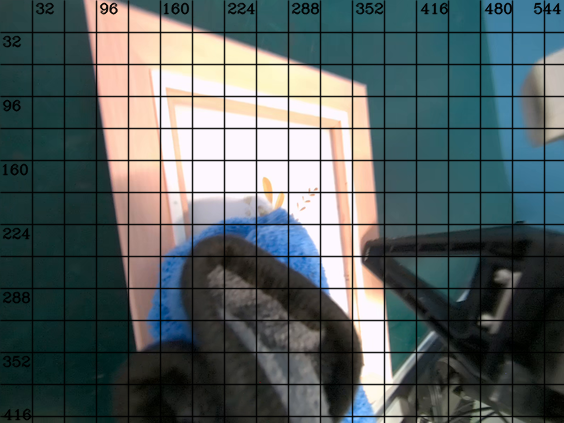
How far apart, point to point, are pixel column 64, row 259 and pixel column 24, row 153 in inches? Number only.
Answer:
1.4
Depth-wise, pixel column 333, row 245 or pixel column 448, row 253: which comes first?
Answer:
pixel column 448, row 253
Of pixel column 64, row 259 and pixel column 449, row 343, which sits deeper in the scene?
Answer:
pixel column 449, row 343
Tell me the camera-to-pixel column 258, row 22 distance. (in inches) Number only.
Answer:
5.3
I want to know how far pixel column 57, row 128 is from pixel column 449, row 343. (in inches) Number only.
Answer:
7.7
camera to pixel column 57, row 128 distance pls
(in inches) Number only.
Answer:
3.6
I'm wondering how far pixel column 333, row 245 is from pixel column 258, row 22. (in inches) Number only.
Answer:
5.1
